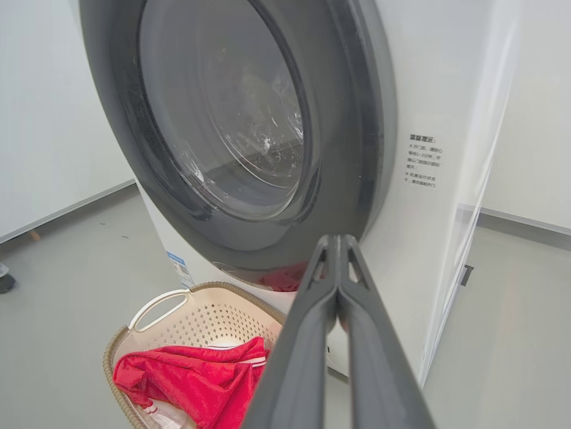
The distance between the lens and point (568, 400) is 39.7 centimetres.
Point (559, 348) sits 47.6 centimetres from the camera.
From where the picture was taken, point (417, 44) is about 23.7 centimetres away.
